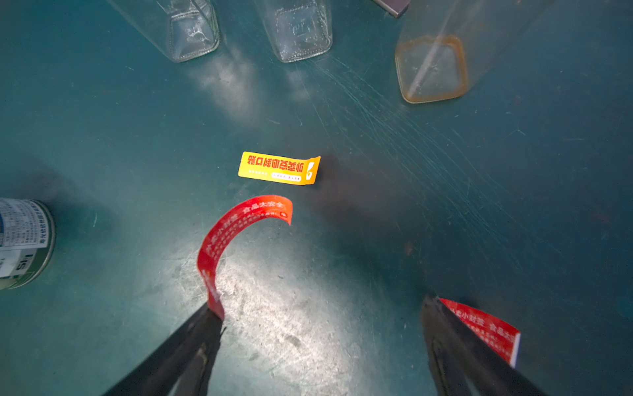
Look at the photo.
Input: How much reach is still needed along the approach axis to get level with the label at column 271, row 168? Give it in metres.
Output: Approx. 0.116 metres.
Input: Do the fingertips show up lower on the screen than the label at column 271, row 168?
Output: Yes.
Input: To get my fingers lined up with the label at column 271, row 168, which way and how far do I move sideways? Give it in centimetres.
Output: 4.0 centimetres to the left.
